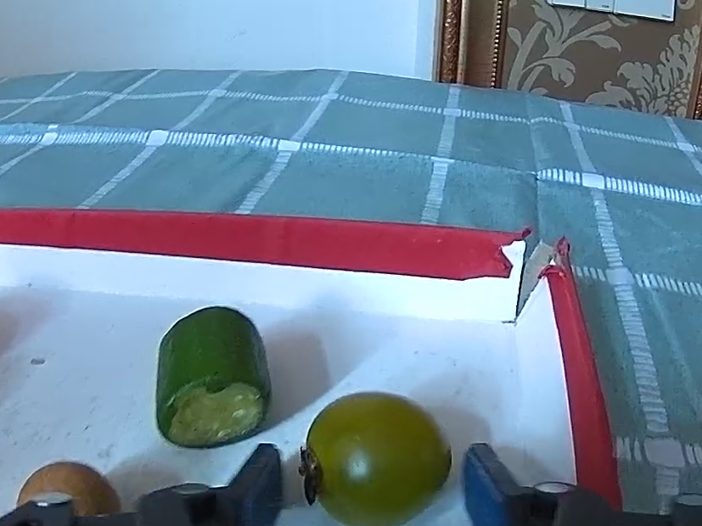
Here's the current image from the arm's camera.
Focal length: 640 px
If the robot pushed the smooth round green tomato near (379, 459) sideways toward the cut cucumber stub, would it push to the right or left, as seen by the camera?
Left
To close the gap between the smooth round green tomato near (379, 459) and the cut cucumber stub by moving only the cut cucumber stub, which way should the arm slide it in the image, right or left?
Right
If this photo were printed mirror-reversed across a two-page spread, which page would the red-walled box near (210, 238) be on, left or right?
Right
